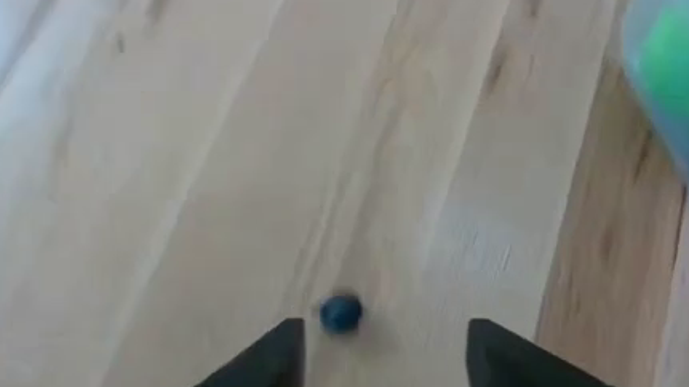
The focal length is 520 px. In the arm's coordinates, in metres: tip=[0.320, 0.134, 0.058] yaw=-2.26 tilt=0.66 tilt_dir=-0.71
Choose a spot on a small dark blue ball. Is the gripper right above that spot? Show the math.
Small dark blue ball: at (341, 314)
Going straight down, the gripper lands at: (377, 375)
Offset right in the picture ≈ -0.012 m
Offset up in the picture ≈ 0.020 m
Picture right, in the arm's axes = (cos(yaw), sin(yaw)) = (cos(-2.26), sin(-2.26)) = (-0.636, -0.772)
Picture up, in the arm's axes = (-sin(yaw), cos(yaw)) = (0.772, -0.636)
Move = offset right × picture right + offset up × picture up = -0.012 × (-0.636, -0.772) + 0.020 × (0.772, -0.636) = (0.023, -0.003) m
New position = tip + move = (0.320, 0.134) + (0.023, -0.003) = (0.343, 0.131) m
Length of the move = √(0.023² + (-0.003)²) = 0.023 m
Lined up (within 0.02 m)? 0.023 ≥ 0.02, so no
